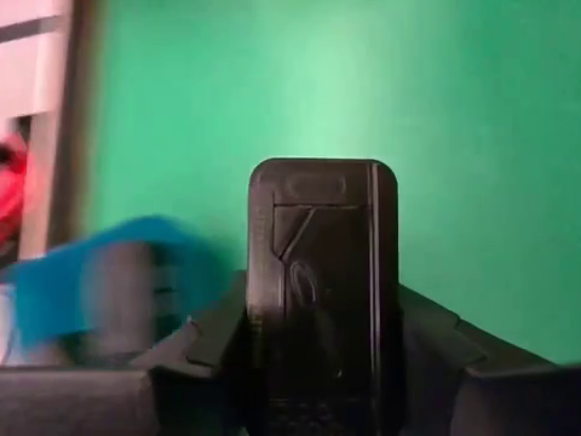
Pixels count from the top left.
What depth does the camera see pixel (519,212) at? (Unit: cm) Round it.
approximately 23cm
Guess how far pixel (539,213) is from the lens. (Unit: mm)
approximately 232mm
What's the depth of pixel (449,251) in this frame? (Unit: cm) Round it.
approximately 24cm
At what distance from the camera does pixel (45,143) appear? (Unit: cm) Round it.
approximately 31cm
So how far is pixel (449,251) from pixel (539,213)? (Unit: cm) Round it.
approximately 5cm
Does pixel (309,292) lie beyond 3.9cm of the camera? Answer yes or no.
yes
